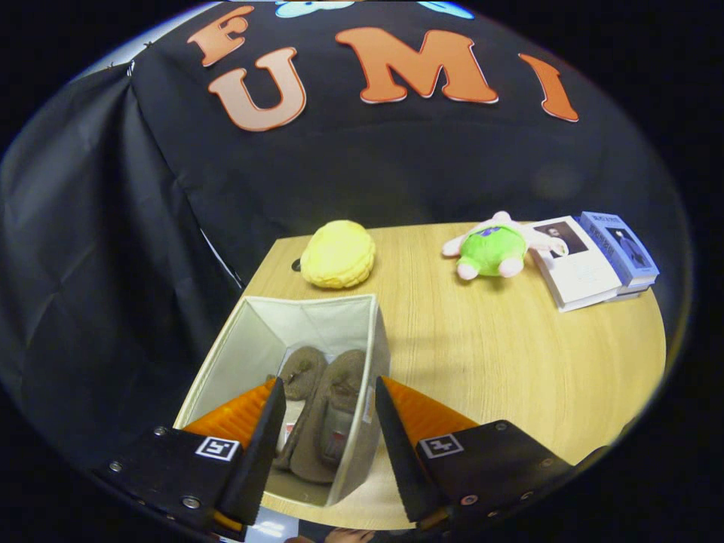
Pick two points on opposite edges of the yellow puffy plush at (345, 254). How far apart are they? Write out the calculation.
True size ≈ 14.7 cm
Edge pixels: (302, 254), (375, 254)
Size in the image = 375 − 302 = 73 px
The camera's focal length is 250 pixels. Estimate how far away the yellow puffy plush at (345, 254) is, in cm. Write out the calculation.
Depth = focal length × true size / size in the image = 250 × 14.7 / 73 = 50.3 cm
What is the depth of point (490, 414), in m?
0.248
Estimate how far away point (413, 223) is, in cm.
68.6
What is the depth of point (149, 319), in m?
0.633
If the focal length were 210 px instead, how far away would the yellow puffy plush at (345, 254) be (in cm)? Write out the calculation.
Depth = focal length × true size / size in the image = 210 × 14.7 / 73 = 42.3 cm
